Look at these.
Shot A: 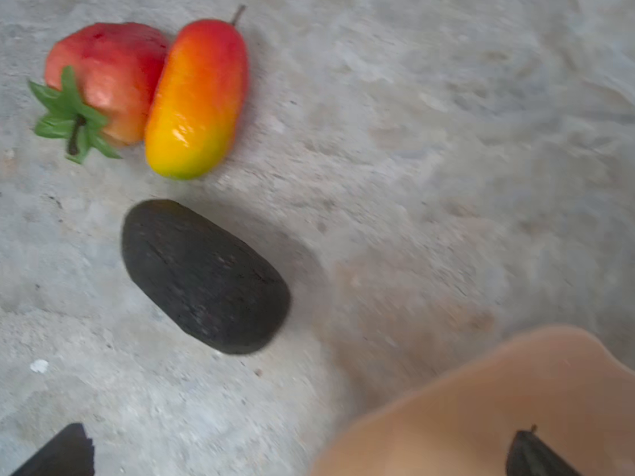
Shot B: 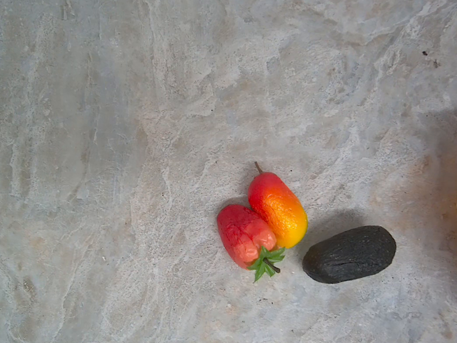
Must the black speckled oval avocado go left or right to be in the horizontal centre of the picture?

Left

